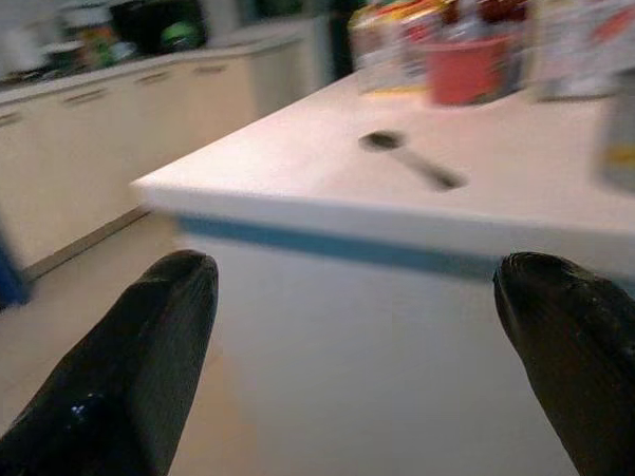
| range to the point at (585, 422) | 3in |
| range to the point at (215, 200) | 18in |
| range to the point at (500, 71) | 22in |
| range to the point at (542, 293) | 3in |
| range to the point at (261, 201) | 16in |
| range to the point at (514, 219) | 12in |
